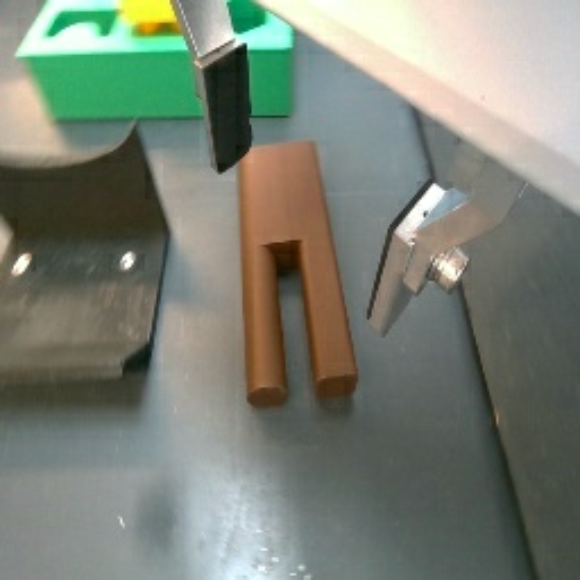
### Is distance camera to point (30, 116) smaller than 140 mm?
no

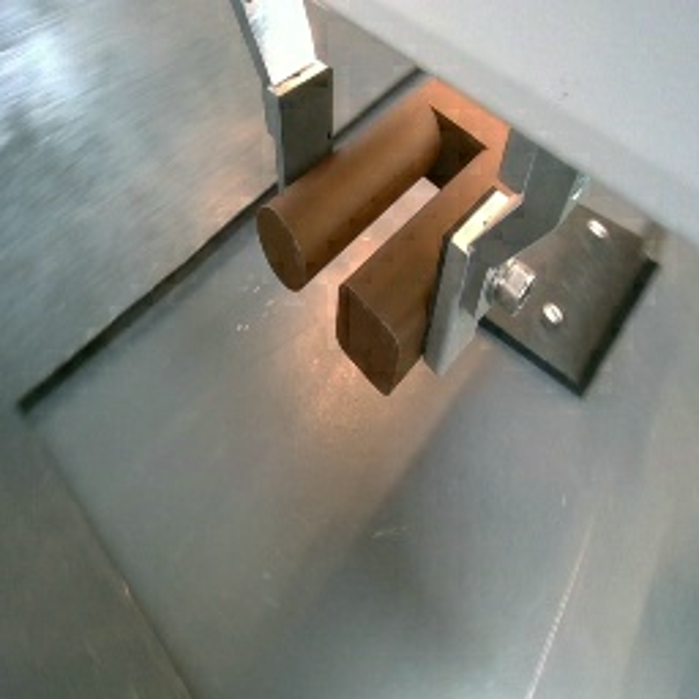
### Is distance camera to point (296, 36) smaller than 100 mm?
no

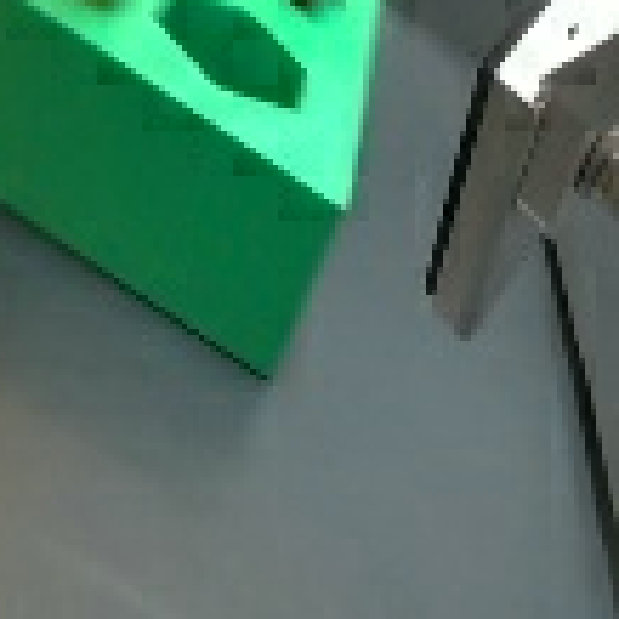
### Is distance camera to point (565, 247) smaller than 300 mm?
no

